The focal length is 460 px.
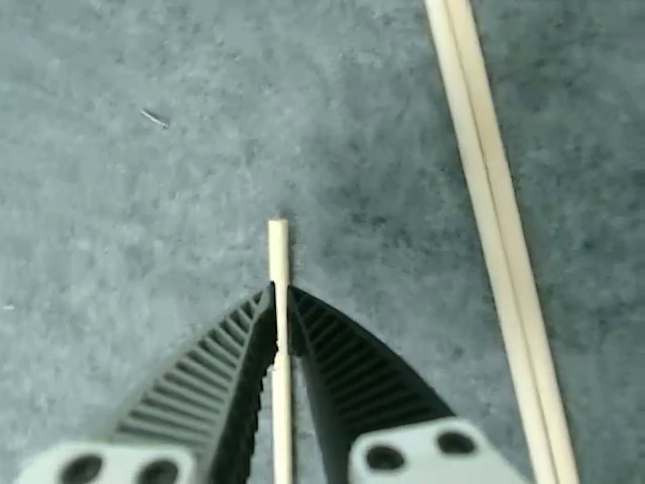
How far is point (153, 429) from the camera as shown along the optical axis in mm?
82

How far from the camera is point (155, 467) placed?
0.243 feet

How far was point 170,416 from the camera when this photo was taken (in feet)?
0.278

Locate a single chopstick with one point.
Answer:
[277, 253]
